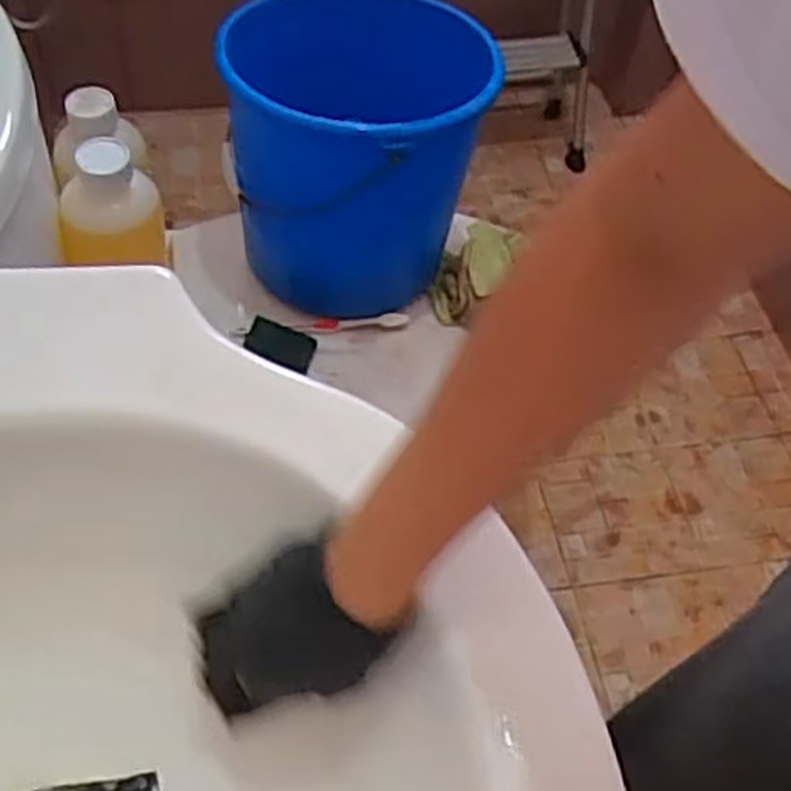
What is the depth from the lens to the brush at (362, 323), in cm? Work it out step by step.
Opposite edges: (302, 328), (411, 320)
True size across the line of sight ≈ 11.1 cm
Apparent size = sqrt((411 - 302)^2 + (328 - 320)^2) = 109 px
Focal length ≈ 950 px
Depth = focal length * true size / apparent size = 950 * 11.1 / 109 = 96.7 cm
